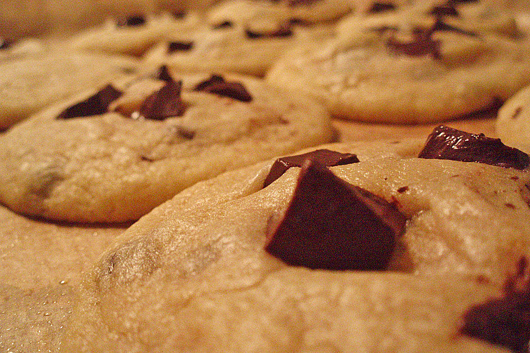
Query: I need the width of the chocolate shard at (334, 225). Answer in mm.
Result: 14 millimeters.
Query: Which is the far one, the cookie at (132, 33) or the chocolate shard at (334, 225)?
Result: The cookie.
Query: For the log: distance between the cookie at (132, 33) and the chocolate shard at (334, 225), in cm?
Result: 17.9 centimeters.
